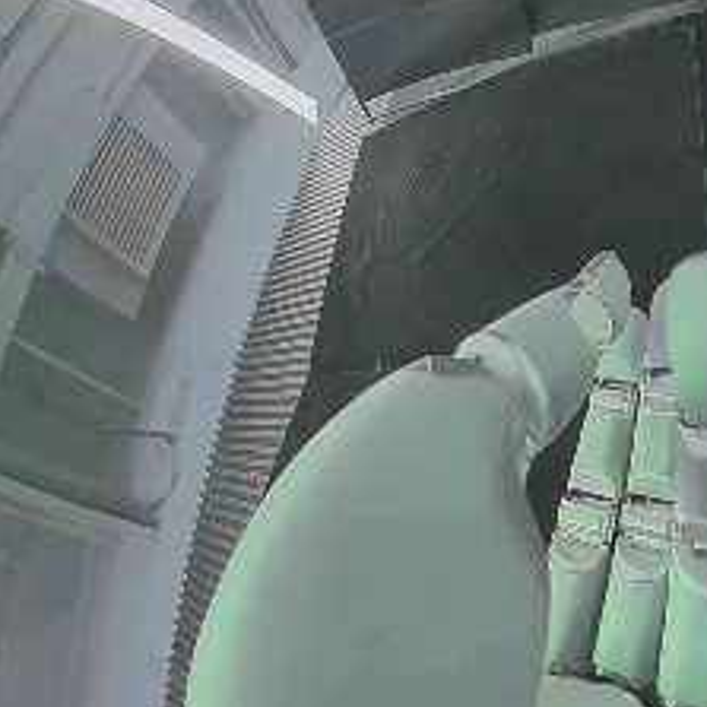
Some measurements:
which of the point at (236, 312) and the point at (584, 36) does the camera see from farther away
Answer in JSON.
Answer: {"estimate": "point at (236, 312)"}
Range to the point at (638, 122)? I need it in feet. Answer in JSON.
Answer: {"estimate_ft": 2.7}
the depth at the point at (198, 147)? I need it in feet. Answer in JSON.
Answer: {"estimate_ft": 6.7}
